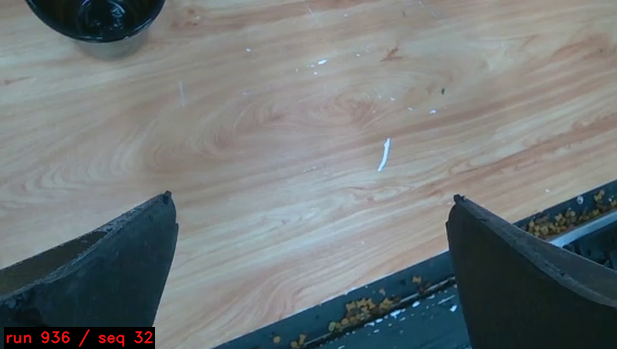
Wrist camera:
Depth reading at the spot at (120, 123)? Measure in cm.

38.6 centimeters

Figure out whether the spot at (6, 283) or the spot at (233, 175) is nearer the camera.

The spot at (6, 283)

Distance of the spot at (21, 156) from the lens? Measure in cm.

36.3 centimeters

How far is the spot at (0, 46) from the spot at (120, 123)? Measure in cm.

10.5 centimeters

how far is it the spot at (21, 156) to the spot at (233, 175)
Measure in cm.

16.3 centimeters

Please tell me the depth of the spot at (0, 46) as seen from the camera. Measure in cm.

36.1 centimeters

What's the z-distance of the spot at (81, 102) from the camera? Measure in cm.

37.7 centimeters

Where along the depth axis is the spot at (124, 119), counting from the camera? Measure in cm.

38.7 centimeters

